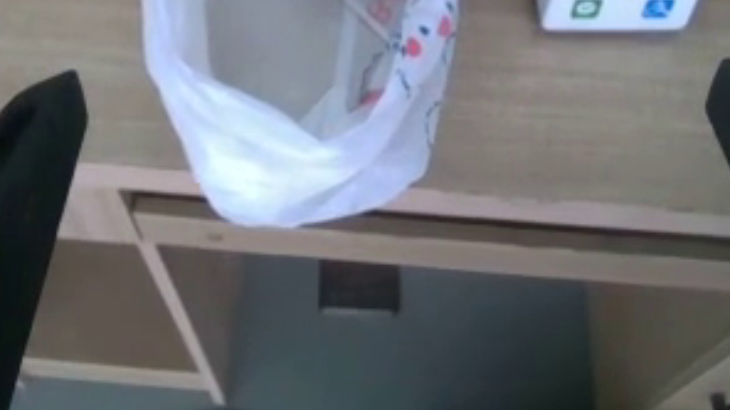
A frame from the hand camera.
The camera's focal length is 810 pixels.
The surface at (462, 248) sits 545 millimeters from the camera.
Measured from the camera, the surface at (203, 117) is 378 millimeters away.
The distance separating the surface at (131, 102) and the surface at (203, 117) is roughly 121 millimeters.
distance from the surface at (341, 282) to the surface at (484, 381) is roughly 234 millimeters
The surface at (514, 300) appears at a camera distance of 1180 millimeters.
The surface at (462, 248) and the surface at (514, 300) are 660 millimeters apart.
Along the camera's viewing axis, the surface at (131, 102) is 478 millimeters out.
The distance between the lens and the surface at (484, 381) is 1123 millimeters.
